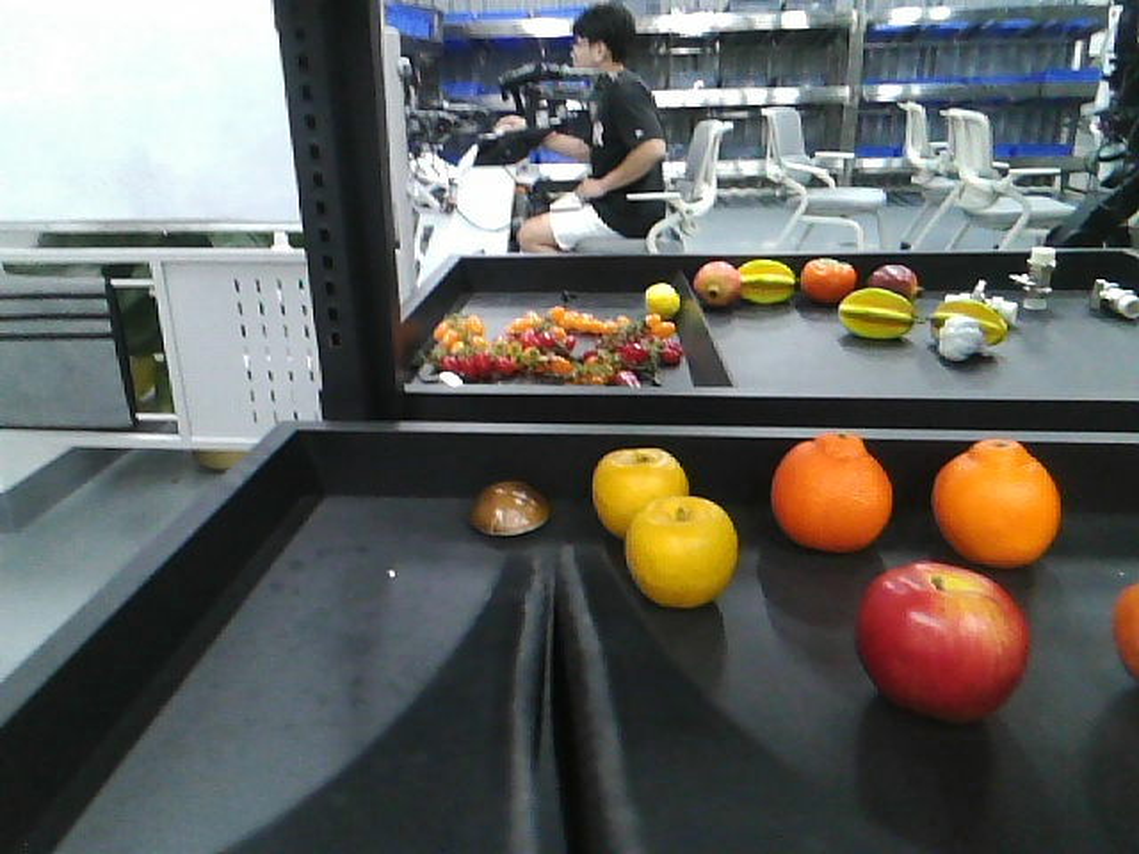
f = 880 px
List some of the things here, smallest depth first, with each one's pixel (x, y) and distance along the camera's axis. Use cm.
1. red apple: [945, 643]; 51.0 cm
2. yellow apple: [682, 552]; 63.3 cm
3. orange fruit: [995, 504]; 68.3 cm
4. orange fruit: [828, 493]; 71.1 cm
5. yellow apple: [625, 481]; 73.5 cm
6. brown mushroom: [506, 507]; 78.0 cm
7. red cherry tomato: [630, 354]; 121.4 cm
8. red cherry tomato: [671, 353]; 126.8 cm
9. red apple: [899, 278]; 145.4 cm
10. small yellow lemon: [662, 299]; 145.5 cm
11. red apple: [716, 283]; 152.1 cm
12. white plastic crate: [239, 331]; 178.1 cm

